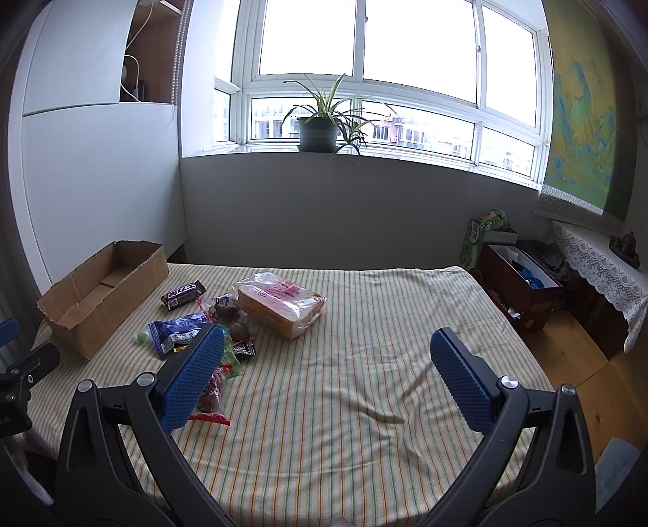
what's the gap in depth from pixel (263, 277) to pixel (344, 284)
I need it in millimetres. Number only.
69
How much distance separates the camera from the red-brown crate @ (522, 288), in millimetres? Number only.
562
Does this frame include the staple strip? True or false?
false
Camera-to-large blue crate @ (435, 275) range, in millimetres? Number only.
not in the image
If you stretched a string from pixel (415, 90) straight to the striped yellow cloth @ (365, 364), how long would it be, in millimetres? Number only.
1628
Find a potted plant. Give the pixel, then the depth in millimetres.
(319, 130), 726 millimetres
